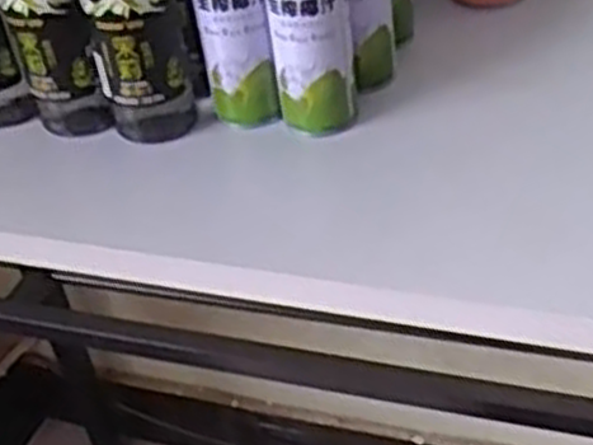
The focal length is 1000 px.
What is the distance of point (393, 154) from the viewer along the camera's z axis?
0.698 m

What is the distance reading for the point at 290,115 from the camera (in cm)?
70.4

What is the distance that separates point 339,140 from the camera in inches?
27.75

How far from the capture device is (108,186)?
0.789 meters

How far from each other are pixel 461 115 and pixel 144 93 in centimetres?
22.0

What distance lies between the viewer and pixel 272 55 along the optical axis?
0.688 m

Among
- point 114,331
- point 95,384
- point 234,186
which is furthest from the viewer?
point 95,384

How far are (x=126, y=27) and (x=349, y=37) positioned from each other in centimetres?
14.6

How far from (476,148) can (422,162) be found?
1.52 inches

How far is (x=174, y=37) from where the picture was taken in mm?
687

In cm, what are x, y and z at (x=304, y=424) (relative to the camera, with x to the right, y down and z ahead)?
(1.1, 27.9, 137.4)

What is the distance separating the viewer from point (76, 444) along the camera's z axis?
1591mm

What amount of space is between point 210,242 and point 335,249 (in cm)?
12.0

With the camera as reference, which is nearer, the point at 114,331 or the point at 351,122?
the point at 351,122

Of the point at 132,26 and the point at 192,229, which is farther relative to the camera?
the point at 192,229

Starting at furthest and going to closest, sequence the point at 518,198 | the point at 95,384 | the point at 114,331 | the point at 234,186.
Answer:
1. the point at 95,384
2. the point at 114,331
3. the point at 234,186
4. the point at 518,198

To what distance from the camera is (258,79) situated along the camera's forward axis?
2.290ft

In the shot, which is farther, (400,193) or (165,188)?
(165,188)

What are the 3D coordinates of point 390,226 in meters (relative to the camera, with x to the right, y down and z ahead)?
(0.065, 0.003, 0.688)

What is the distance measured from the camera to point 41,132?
767 mm

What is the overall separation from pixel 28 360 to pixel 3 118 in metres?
0.809

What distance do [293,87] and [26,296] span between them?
0.966 ft

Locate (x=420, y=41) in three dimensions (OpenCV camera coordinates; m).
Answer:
(0.098, -0.141, 0.787)
